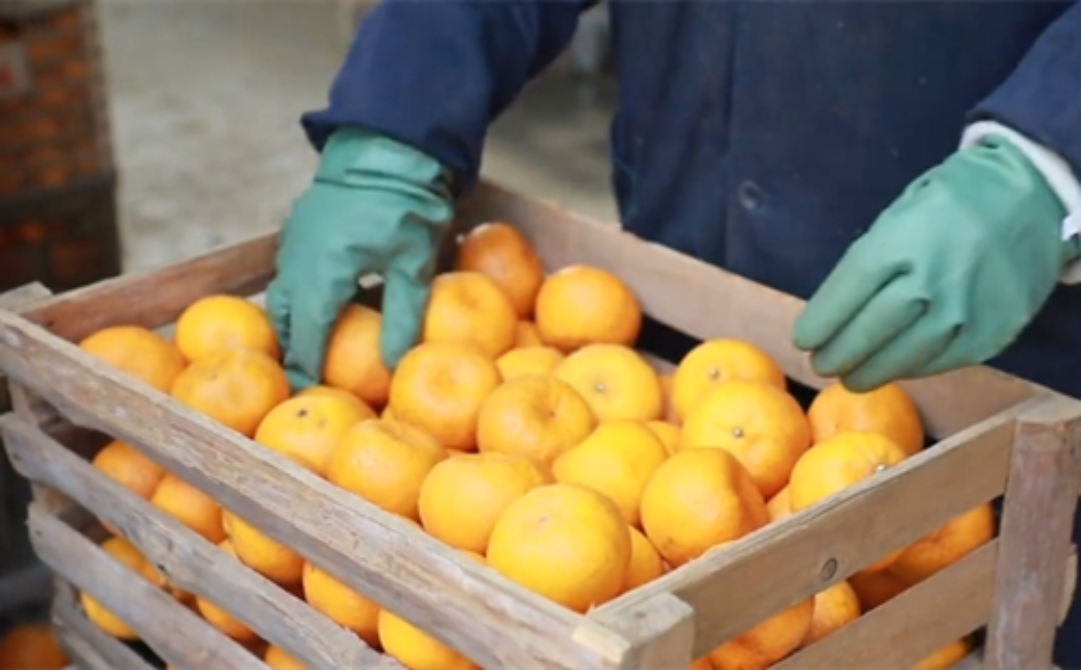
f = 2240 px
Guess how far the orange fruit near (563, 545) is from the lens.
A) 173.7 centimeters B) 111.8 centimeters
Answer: B
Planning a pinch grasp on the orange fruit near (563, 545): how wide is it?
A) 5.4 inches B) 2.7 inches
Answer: B
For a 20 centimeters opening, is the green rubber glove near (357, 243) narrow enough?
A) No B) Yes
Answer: B
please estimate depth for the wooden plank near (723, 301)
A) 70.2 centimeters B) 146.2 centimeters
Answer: B
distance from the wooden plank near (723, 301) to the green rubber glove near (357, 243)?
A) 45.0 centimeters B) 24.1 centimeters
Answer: B
